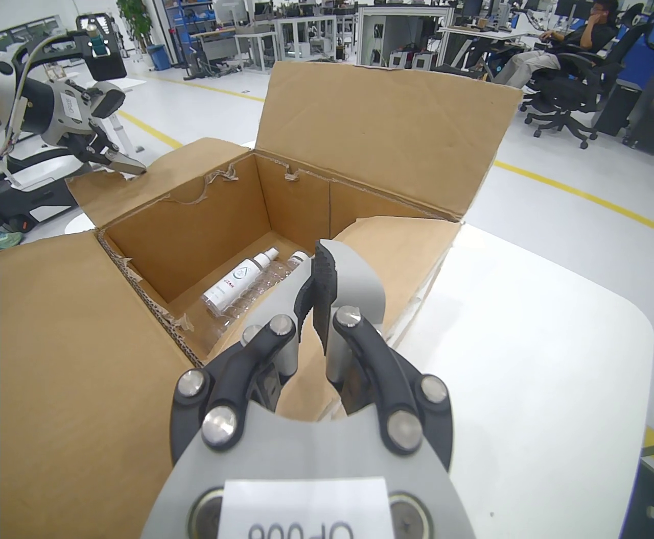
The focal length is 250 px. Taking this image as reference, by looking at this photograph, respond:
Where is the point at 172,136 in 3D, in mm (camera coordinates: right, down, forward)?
(-1474, -1242, 2467)

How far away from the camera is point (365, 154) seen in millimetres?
276

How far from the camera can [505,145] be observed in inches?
78.46

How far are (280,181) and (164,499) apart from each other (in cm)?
36.6

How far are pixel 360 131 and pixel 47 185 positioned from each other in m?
2.184

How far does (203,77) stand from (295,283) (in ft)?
19.024

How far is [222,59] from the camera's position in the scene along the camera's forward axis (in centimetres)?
463.7

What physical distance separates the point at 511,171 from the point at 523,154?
37.4 centimetres

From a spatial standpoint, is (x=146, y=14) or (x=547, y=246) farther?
(x=146, y=14)

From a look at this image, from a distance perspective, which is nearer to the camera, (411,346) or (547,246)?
(411,346)

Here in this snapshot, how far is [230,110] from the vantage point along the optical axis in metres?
2.921

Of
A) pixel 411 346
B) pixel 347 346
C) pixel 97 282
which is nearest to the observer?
pixel 347 346

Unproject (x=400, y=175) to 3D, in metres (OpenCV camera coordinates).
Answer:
(0.088, -0.087, 0.257)

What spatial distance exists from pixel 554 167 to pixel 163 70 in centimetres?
701.0

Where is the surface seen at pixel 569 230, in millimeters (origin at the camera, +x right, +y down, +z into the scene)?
(1432, -155, 1276)

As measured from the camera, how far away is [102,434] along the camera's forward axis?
0.118 meters

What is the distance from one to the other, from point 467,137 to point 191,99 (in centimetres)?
428.0

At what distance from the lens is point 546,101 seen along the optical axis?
2061 millimetres

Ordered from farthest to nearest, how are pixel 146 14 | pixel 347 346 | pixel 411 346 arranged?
pixel 146 14, pixel 411 346, pixel 347 346

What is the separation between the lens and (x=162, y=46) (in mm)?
4852

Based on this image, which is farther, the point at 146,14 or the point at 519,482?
the point at 146,14

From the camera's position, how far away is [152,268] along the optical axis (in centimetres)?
33.0

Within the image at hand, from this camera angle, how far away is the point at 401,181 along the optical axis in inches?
10.11
